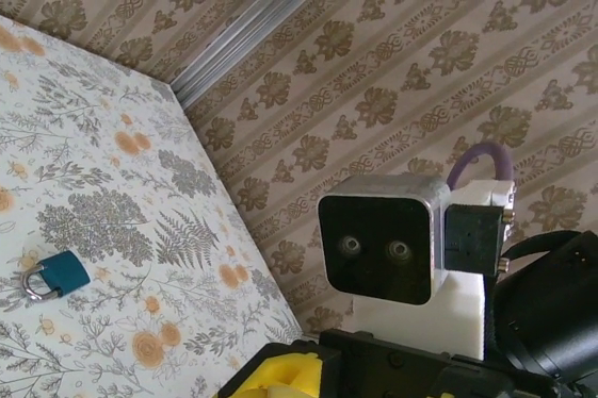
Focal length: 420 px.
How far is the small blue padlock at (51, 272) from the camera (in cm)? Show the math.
Physical size ≈ 3.5 cm
Endpoints: (45, 259), (61, 295)
Apparent size = √((61 − 45)² + (295 − 259)²) = 39 px
Depth = focal length × physical size ÷ apparent size = 420 × 3.5 ÷ 39 = 37.7 cm
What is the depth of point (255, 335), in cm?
60.0
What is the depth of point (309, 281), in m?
0.771
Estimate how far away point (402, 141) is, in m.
0.679
